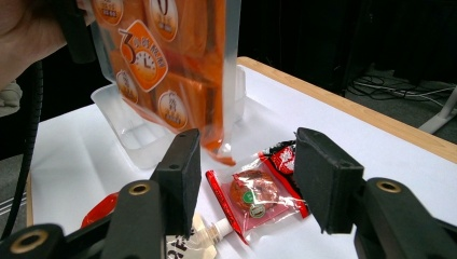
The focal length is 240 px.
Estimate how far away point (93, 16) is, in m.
0.232
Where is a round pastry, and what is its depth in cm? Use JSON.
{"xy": [254, 195], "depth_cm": 28.6}
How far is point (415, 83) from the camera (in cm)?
176.6
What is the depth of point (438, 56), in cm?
163.4
